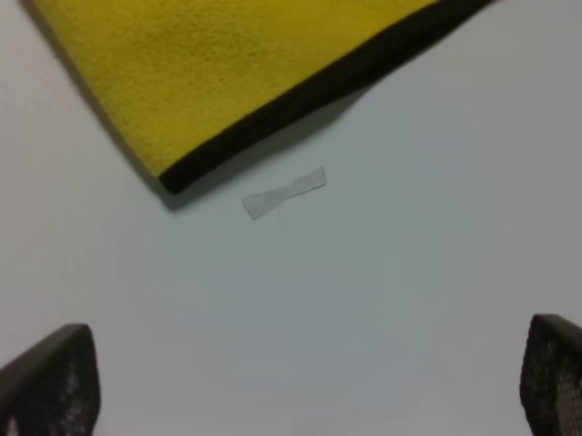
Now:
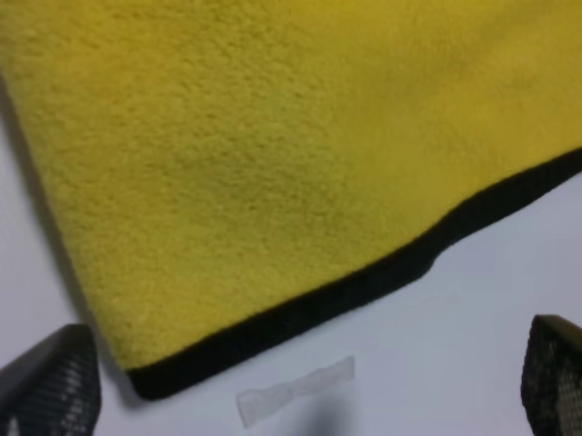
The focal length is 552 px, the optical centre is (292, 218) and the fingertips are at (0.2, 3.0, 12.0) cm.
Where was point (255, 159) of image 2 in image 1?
[196, 25]
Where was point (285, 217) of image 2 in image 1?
[230, 61]
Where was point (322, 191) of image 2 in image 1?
[248, 37]
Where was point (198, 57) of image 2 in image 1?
out of view
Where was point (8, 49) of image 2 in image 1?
out of view
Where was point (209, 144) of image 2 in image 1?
[165, 22]
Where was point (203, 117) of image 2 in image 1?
[156, 6]
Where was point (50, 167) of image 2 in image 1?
[78, 56]
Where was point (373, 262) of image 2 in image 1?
[300, 82]
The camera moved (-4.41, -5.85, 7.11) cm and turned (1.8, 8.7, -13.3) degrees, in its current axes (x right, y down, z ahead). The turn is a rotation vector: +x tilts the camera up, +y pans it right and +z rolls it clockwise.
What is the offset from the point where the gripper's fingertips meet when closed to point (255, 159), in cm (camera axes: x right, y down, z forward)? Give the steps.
Same point in image 1: (196, 25)
Lens distortion: small
With the camera's turn undone = (196, 25) rotated by (-1.8, -8.7, 13.3) degrees = (156, 11)
Disparity in y = 11 - 159 = -148 px
Pixels from centre = 11 - 218 = -207 px
Depth = (focal length × move down - pixels from centre × move ahead) / disparity = (552 × (-5.85) - (-207) × 7.11) / (-148) = (-3229.2 - (-1471.77)) / (-148) = -1757.43 / (-148) = 11.9 cm
Right of the camera = (x - centre x) × depth / focal length = (255 - 292) × 11.9 / 552 = -0.8 cm
Down from the camera = (y - centre y) × depth / focal length = (159 - 218) × 11.9 / 552 = -1.3 cm
Offset = (right, down, depth) - fingertips = (-0.8, -1.3, 11.9) - (0.2, 3.0, 12.0) = (-1.0, -4.3, -0.1) cm
Between the fingers? no
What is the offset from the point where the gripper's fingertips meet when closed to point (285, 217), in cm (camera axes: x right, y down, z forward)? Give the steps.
Same point in image 1: (230, 61)
Lens distortion: small
With the camera's turn undone = (230, 61) rotated by (-1.8, -8.7, 13.3) degrees = (182, 56)
Disparity in y = 56 - 217 = -161 px
Pixels from centre = 56 - 218 = -162 px
Depth = (focal length × move down - pixels from centre × move ahead) / disparity = (552 × (-5.85) - (-162) × 7.11) / (-161) = (-3229.2 - (-1151.82)) / (-161) = -2077.38 / (-161) = 12.9 cm
Right of the camera = (x - centre x) × depth / focal length = (285 - 292) × 12.9 / 552 = -0.2 cm
Down from the camera = (y - centre y) × depth / focal length = (217 - 218) × 12.9 / 552 = 0.0 cm
Offset = (right, down, depth) - fingertips = (-0.2, 0.0, 12.9) - (0.2, 3.0, 12.0) = (-0.4, -3.0, 0.9) cm
Between the fingers? no
